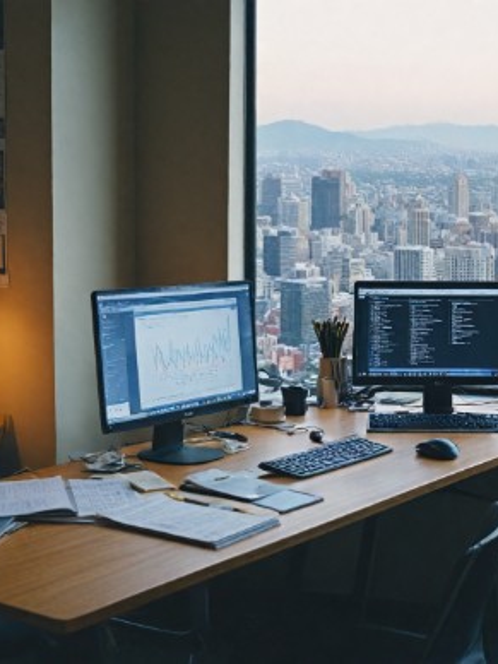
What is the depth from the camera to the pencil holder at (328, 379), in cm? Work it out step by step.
Opposite edges: (328, 357), (328, 408)
True size across the view ~ 17.9 cm
Size in the image = 408 - 357 = 51 px
Focal length ~ 1250 px
Distance = focal length * true size / size in the image = 1250 * 17.9 / 51 = 438.7 cm
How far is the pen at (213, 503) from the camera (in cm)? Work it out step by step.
Opposite edges: (166, 494), (247, 508)
True size across the view ~ 20.6 cm
Size in the image = sqrt((247 - 166)**2 + (508 - 494)**2) = 82 px
Distance = focal length * true size / size in the image = 1250 * 20.6 / 82 = 314.0 cm
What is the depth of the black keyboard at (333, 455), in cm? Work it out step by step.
Opposite edges: (258, 466), (392, 449)
True size across the view ~ 38.2 cm
Size in the image = sqrt((392 - 258)**2 + (466 - 449)**2) = 135 px
Distance = focal length * true size / size in the image = 1250 * 38.2 / 135 = 353.7 cm
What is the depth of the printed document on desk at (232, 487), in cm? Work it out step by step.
Opposite edges: (188, 475), (278, 491)
True size across the view ~ 23.7 cm
Size in the image = sqrt((278 - 188)**2 + (491 - 475)**2) = 91 px
Distance = focal length * true size / size in the image = 1250 * 23.7 / 91 = 325.5 cm
